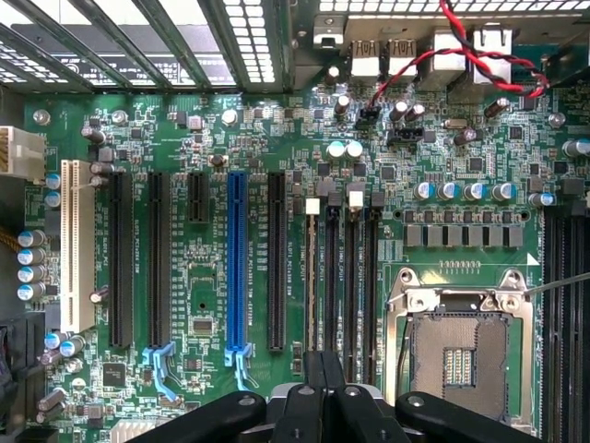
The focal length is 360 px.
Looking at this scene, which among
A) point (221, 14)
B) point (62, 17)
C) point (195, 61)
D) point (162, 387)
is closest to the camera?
point (221, 14)

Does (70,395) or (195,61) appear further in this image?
(70,395)

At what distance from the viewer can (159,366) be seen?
0.592ft

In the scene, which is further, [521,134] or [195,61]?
[521,134]

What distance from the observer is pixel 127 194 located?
189 mm

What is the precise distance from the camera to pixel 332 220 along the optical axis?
18.4 centimetres

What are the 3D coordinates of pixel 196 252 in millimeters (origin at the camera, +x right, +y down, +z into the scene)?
(-52, 14, 193)

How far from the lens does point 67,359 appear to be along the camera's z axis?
19.4cm

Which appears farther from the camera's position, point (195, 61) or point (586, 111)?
point (586, 111)

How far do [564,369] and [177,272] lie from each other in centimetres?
21.0

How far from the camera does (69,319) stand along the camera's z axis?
180 millimetres

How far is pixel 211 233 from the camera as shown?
0.193 metres

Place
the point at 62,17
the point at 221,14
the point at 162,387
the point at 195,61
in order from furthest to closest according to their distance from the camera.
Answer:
the point at 62,17 → the point at 162,387 → the point at 195,61 → the point at 221,14

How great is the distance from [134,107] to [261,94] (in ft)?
0.224

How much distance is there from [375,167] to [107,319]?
0.165 m

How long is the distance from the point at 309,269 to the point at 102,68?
5.32 inches

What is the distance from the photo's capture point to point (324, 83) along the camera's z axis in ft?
0.629

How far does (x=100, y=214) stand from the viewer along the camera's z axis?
7.60 inches

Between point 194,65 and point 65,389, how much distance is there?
181 millimetres

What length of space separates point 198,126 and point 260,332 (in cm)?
11.4

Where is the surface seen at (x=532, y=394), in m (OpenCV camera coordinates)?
(0.126, 0.089, 0.190)

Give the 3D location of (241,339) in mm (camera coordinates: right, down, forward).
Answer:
(-27, 58, 184)

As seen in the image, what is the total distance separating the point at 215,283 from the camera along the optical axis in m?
0.193
